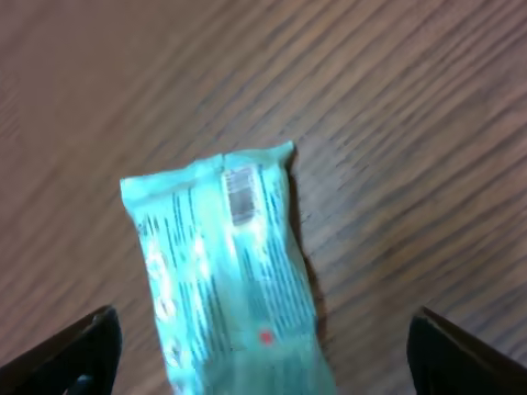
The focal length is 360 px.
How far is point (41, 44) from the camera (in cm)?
20.8
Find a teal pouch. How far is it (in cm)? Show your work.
Pixel: (227, 279)
Edge pixels: (152, 296), (312, 268)
Span in pixels = √((312 − 152)² + (296 − 268)²) = 162 px
True span ≈ 7.3 cm
Depth = focal length × true span / span in pixels = 360 × 7.3 / 162 = 16.2 cm
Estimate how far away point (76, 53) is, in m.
0.202
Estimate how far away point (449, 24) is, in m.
0.159
